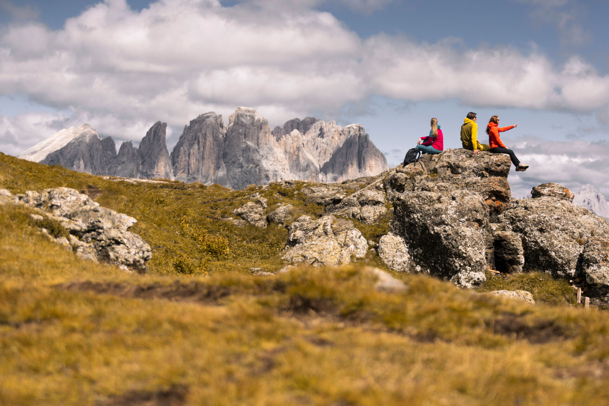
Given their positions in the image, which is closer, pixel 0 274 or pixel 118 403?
pixel 118 403

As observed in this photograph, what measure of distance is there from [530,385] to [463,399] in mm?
1300

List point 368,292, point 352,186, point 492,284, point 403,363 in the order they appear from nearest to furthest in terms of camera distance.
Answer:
point 403,363 → point 368,292 → point 492,284 → point 352,186

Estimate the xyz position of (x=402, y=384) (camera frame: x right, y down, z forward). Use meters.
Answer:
(1.43, 2.63, 4.77)

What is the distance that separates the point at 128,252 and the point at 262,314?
40.4 ft

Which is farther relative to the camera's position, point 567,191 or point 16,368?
point 567,191

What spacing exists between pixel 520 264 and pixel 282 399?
87.5 feet

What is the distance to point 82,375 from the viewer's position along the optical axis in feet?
17.5

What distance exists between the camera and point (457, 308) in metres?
8.16

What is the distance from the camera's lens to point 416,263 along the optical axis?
25.3 metres

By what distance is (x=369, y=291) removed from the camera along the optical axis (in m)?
8.57

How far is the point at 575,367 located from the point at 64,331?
387 inches

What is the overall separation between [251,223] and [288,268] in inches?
582

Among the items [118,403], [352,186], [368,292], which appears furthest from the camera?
[352,186]

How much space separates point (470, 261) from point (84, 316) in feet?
75.8

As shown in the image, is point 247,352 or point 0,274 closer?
point 247,352

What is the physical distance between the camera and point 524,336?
744 cm

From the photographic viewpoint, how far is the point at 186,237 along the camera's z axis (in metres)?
26.7

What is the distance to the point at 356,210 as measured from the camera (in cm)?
3350

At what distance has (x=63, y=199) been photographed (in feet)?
58.7

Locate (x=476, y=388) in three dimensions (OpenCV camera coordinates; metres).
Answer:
(2.57, 2.77, 4.93)

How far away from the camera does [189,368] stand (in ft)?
17.3

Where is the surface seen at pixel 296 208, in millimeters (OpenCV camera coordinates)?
(-921, 658, 39062)
